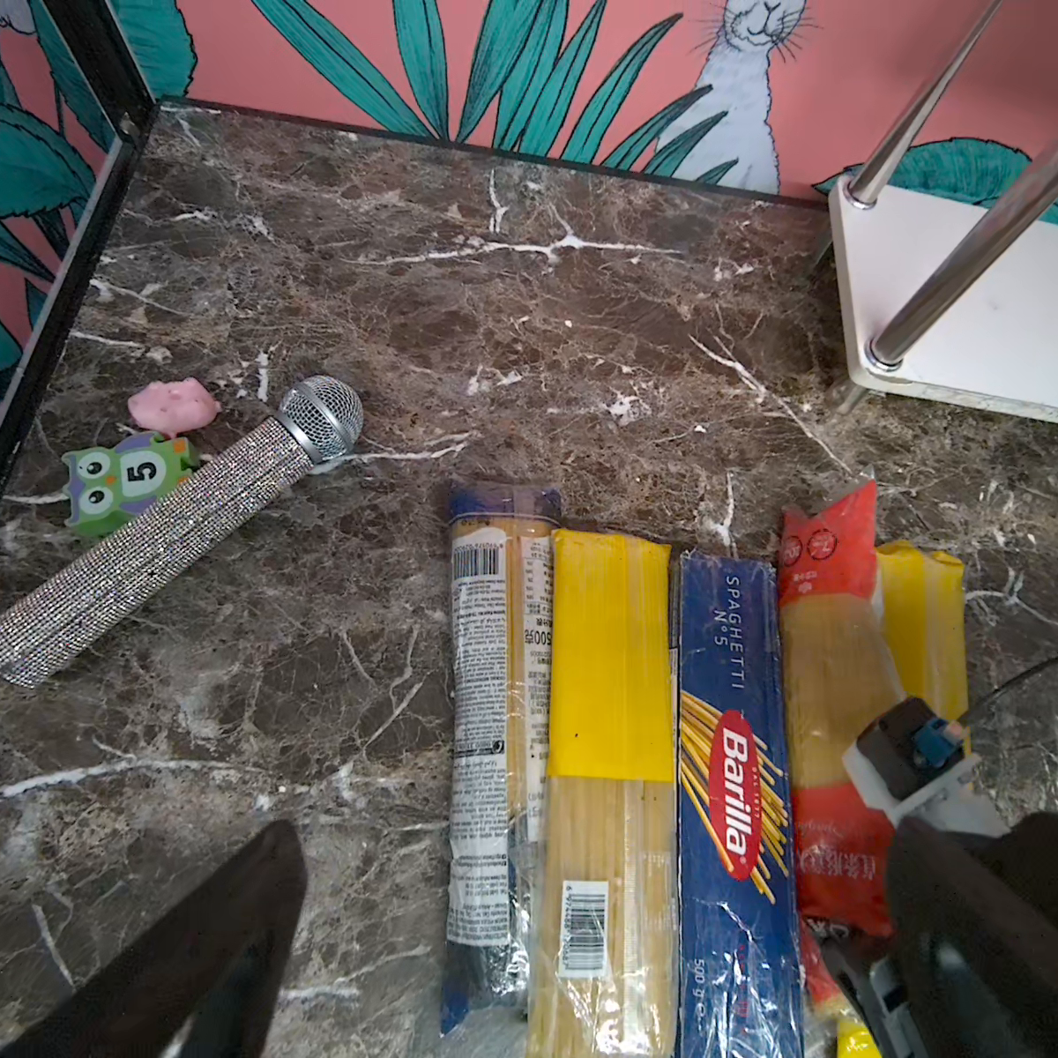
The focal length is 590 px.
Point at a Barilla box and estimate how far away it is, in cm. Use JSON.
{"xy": [740, 923], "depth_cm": 31.6}
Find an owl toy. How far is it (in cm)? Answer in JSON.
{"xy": [116, 479], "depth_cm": 36.6}
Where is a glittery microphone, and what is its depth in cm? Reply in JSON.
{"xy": [34, 641], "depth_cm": 31.1}
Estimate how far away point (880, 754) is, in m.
0.277
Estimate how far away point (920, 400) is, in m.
0.526
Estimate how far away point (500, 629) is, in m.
0.354
